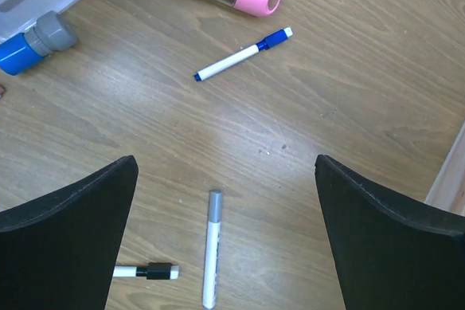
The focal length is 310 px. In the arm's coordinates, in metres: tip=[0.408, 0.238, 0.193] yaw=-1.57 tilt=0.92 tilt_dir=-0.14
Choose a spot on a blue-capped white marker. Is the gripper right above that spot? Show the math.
Blue-capped white marker: at (271, 41)
Spot straight below the gripper: (201, 147)
Gap right in the image ≈ 0.070 m
Gap up in the image ≈ 0.108 m
Image right, in the arm's axes = (cos(yaw), sin(yaw)) = (cos(-1.57), sin(-1.57)) = (0.001, -1.000)
Image up, in the arm's axes = (-sin(yaw), cos(yaw)) = (1.000, 0.001)
Move = gap right * image right + gap up * image up = 0.070 * (0.001, -1.000) + 0.108 * (1.000, 0.001) = (0.108, -0.070) m
Goal = tip + move = (0.408, 0.238) + (0.108, -0.070) = (0.516, 0.168) m
Distance to move = sqrt(0.108^2 + (-0.070)^2) = 0.129 m
Lined up (within 0.02 m)? 0.129 >= 0.02, so no
